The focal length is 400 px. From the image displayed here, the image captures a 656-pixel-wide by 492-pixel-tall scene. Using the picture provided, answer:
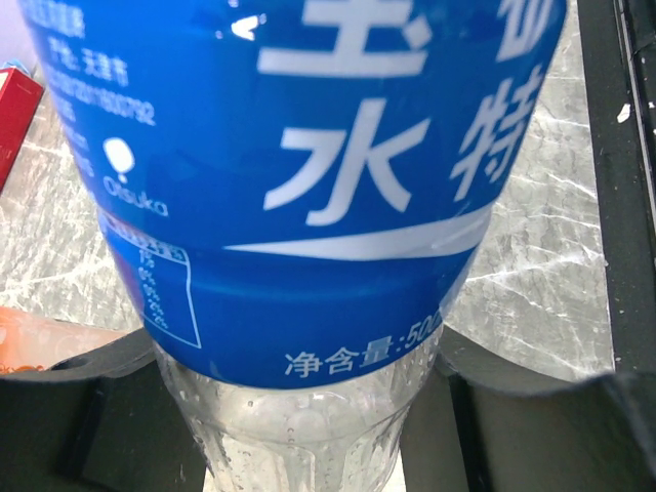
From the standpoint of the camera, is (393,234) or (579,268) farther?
(579,268)

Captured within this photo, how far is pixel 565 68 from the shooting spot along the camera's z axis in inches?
11.46

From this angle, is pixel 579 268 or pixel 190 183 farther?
pixel 579 268

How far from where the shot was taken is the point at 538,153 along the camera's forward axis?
0.903ft

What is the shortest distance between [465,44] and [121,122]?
3.8 cm

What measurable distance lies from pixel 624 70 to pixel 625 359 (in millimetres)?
202

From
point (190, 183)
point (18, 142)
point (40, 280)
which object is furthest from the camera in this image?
point (18, 142)

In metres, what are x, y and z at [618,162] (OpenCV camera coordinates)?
(0.190, -0.056, 0.258)

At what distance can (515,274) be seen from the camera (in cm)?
25.3

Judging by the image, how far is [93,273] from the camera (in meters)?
0.391

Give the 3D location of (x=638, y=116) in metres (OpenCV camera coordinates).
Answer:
(0.208, -0.088, 0.265)

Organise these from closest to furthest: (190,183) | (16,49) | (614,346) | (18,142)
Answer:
(190,183) → (614,346) → (18,142) → (16,49)

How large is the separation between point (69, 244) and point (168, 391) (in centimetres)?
41.3

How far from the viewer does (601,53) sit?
28.9 centimetres

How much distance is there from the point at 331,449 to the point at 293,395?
0.86 inches

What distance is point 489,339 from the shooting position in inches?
9.60

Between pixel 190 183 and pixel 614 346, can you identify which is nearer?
pixel 190 183

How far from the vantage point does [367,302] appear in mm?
56

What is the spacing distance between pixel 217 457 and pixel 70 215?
44.0 cm

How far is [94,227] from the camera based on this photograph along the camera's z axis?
16.35 inches

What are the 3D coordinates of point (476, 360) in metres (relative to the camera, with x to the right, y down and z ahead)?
(0.031, 0.023, 0.082)

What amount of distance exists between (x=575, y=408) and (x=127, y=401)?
0.068 m

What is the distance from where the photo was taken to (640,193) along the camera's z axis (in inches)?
9.74
